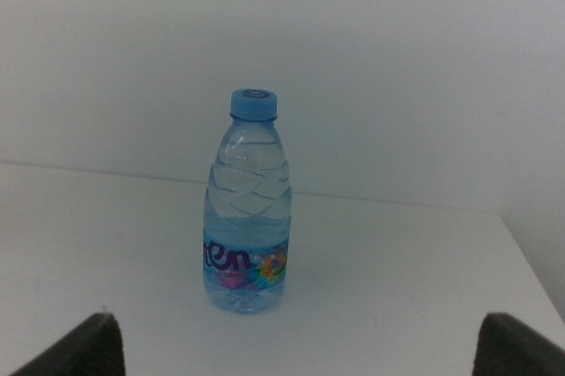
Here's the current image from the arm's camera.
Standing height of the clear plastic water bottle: 0.168 m
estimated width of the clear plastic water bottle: 0.062 m
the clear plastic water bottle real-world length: 0.166 m
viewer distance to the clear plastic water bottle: 0.400 m
